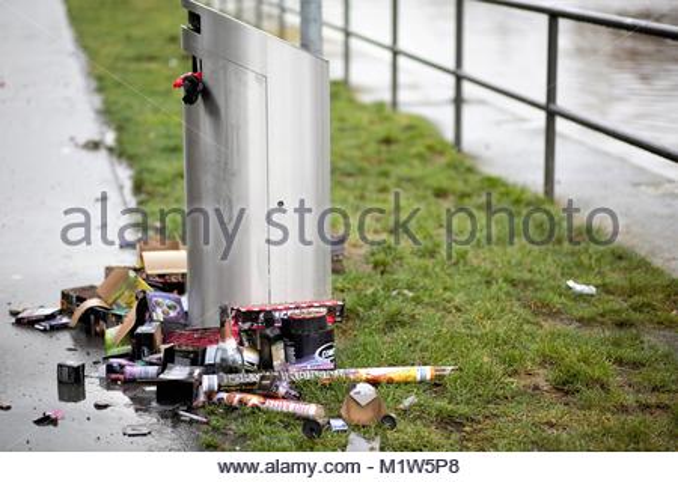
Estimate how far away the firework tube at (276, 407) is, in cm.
937.5
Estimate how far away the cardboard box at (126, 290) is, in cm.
1193.0
